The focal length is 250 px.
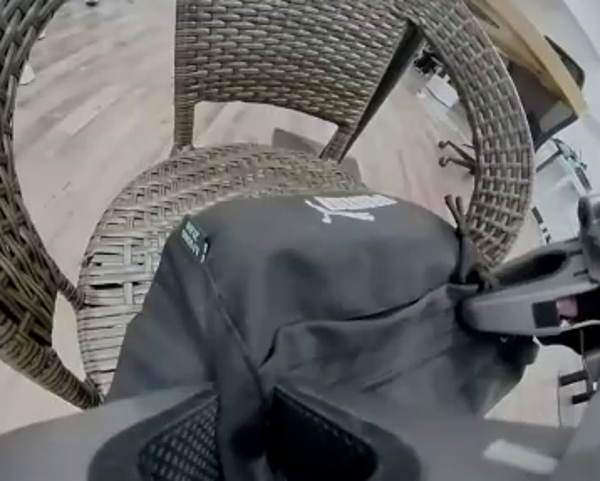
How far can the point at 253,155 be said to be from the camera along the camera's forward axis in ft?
1.052

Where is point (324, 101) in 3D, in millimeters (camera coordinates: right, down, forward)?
(37, -185, 319)

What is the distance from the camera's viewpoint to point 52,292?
0.336 feet

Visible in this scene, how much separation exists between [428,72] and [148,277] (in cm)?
600.5

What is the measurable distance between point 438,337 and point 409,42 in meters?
0.682

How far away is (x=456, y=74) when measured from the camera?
0.282m

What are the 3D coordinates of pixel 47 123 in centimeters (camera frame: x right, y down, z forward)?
(-84.1, -43.2, 56.5)

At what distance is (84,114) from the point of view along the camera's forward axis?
2.127 feet

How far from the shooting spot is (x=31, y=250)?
90 mm

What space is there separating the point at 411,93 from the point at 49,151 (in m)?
3.401

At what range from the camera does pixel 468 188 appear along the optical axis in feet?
5.911

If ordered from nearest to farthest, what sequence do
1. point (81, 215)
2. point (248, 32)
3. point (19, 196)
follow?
point (19, 196) → point (248, 32) → point (81, 215)

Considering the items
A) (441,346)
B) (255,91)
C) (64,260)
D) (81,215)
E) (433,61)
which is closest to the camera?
(441,346)

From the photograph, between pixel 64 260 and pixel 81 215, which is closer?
pixel 64 260

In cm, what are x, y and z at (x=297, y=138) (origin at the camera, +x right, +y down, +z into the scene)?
(-0.2, -43.5, 104.5)

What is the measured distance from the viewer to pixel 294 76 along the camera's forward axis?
282 mm

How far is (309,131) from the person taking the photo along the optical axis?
3.671ft

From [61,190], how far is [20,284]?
686 mm

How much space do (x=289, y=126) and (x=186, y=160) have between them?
916 mm

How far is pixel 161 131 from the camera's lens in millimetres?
759

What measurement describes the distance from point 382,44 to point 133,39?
1.581 m

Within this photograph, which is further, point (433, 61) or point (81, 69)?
point (433, 61)

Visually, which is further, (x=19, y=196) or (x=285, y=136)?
(x=285, y=136)
